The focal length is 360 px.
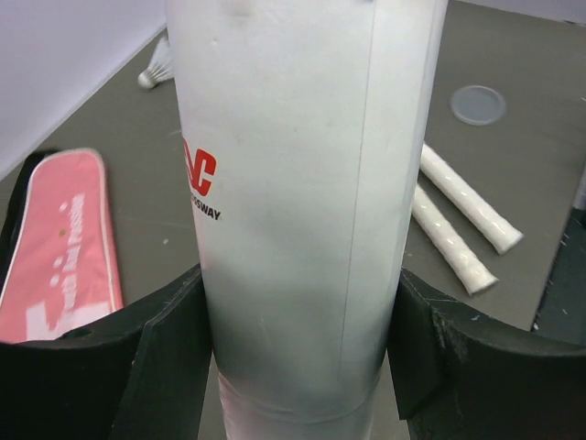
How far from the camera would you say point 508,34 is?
0.54 m

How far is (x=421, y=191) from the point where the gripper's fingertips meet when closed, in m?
0.31

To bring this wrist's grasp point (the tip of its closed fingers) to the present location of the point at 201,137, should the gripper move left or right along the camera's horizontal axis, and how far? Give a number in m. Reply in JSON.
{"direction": "left", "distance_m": 0.021}

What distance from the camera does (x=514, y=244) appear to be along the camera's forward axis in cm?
38.1

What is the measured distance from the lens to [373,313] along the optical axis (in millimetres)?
97

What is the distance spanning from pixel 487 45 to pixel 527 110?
138 millimetres

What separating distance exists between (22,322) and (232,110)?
0.47 metres

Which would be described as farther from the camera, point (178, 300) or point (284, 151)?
point (178, 300)

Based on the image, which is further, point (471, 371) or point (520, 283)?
point (520, 283)

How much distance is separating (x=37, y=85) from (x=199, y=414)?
643mm

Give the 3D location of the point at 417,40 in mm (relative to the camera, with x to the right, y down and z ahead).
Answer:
(22, -33, 64)

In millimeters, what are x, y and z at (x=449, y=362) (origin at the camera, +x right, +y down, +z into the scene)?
(32, 30, 75)

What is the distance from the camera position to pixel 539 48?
52.3 cm

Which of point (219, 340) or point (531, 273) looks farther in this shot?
point (531, 273)

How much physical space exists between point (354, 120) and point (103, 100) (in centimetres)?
64.2

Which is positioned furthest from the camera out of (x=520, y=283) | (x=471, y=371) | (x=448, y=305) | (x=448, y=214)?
(x=448, y=214)

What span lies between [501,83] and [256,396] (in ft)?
1.80

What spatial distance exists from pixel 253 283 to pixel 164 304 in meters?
0.03

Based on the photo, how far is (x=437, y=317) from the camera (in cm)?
8.5

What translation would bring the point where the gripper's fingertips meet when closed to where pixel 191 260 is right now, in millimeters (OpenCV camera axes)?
(-129, 29, 282)

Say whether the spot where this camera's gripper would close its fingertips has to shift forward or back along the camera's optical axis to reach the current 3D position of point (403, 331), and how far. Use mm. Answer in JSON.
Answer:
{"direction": "back", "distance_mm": 40}

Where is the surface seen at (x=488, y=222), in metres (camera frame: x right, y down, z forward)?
(0.205, 0.002, 0.383)

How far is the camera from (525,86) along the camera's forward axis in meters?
0.49

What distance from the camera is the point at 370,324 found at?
3.87 inches

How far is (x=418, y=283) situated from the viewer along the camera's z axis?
11.2 cm

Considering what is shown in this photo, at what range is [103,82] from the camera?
2.044 ft

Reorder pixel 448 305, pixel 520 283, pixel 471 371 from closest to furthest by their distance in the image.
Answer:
pixel 471 371 → pixel 448 305 → pixel 520 283
